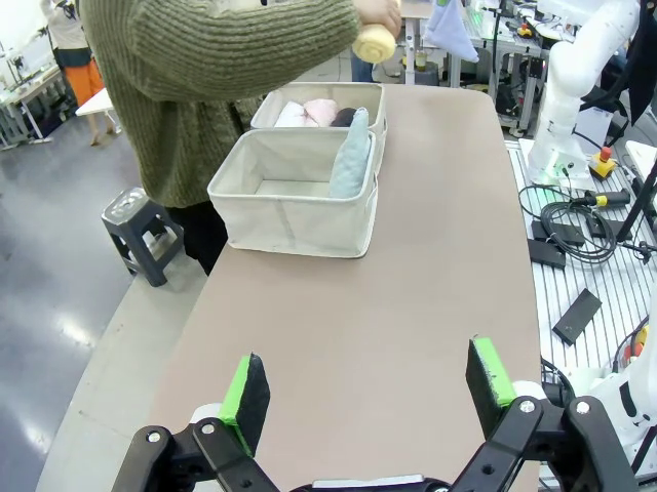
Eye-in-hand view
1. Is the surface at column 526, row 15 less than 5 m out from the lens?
Yes
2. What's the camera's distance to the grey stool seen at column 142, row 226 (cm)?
About 166.7 cm
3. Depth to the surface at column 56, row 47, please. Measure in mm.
About 2377 mm
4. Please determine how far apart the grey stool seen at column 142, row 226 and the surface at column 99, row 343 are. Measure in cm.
About 65.9 cm
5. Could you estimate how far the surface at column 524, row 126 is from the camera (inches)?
About 94.0 in
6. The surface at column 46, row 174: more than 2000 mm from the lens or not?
Yes
